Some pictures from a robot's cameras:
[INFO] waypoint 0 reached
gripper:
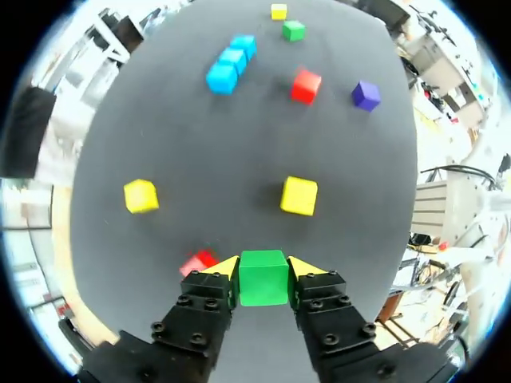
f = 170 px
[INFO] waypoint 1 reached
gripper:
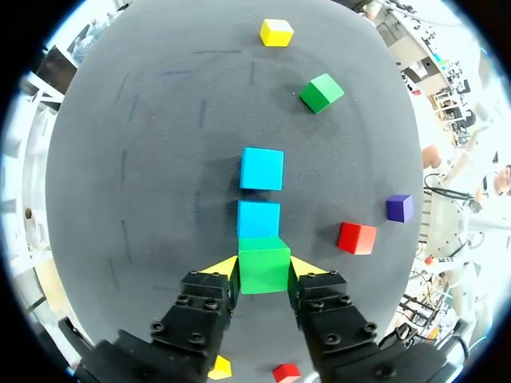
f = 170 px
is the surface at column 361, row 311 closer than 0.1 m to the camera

no

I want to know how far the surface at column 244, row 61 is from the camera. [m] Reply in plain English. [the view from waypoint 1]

I'd estimate 0.147 m.

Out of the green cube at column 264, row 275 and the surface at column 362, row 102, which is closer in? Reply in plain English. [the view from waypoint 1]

the green cube at column 264, row 275

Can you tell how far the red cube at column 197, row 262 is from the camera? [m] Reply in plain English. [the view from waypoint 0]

Looks like 0.156 m.

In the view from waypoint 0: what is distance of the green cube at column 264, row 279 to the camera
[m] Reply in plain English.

0.089 m.

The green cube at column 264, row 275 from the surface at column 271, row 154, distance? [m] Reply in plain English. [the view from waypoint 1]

Roughly 0.085 m.

